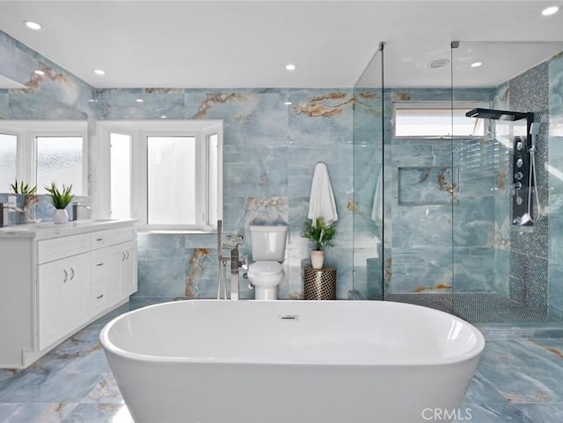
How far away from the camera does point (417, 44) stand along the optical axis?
8.74 ft

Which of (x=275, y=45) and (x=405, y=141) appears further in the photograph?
(x=405, y=141)

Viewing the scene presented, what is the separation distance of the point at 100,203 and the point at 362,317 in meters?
2.97

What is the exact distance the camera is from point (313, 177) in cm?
366

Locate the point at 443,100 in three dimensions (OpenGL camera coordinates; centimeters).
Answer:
(140, 95, -303)

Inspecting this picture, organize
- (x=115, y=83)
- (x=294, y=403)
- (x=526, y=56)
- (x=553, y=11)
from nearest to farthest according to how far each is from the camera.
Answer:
(x=294, y=403), (x=553, y=11), (x=526, y=56), (x=115, y=83)

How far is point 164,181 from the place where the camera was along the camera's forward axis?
3.93m

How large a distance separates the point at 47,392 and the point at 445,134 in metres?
3.45

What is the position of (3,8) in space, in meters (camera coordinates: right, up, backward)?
(-1.69, 1.23, -2.14)

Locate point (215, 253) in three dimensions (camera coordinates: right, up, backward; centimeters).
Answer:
(-69, -44, -370)

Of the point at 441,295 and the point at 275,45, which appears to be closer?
the point at 275,45

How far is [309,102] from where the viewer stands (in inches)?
145

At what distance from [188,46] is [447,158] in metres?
2.42

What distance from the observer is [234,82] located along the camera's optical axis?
3.50 meters

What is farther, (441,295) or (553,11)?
(441,295)

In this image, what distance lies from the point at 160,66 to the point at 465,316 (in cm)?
330

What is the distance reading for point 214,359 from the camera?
126 cm

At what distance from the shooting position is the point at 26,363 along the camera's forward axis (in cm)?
221

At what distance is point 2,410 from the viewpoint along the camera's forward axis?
5.87 feet

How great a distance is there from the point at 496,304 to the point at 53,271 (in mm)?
3474

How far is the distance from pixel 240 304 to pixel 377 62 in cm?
217

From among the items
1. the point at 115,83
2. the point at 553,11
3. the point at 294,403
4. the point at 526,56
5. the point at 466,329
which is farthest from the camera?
the point at 115,83

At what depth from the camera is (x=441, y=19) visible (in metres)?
2.32
